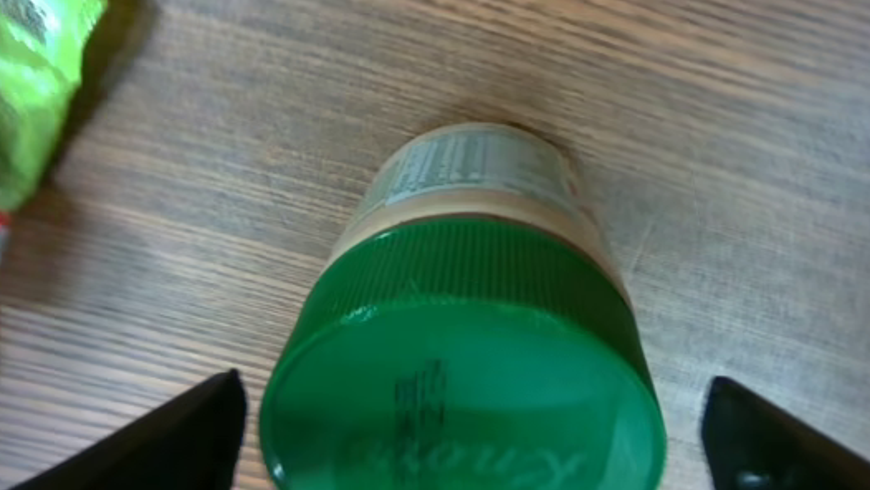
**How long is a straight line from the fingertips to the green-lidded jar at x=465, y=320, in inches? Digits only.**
1.0

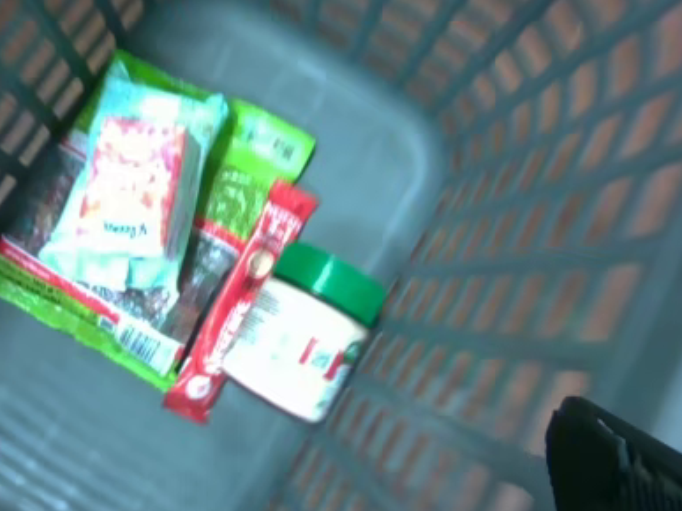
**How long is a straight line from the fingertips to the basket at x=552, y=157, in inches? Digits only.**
8.1

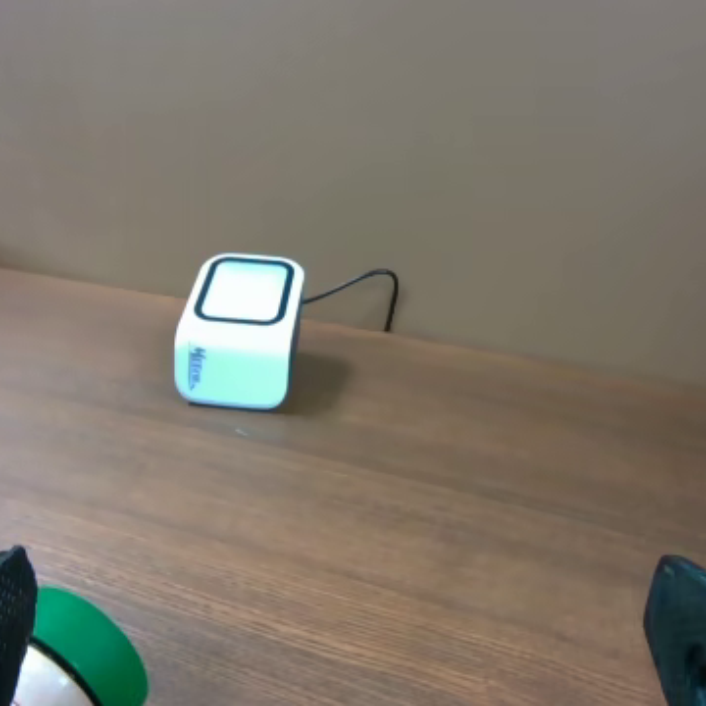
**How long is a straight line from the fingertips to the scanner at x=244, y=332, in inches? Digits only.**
15.8

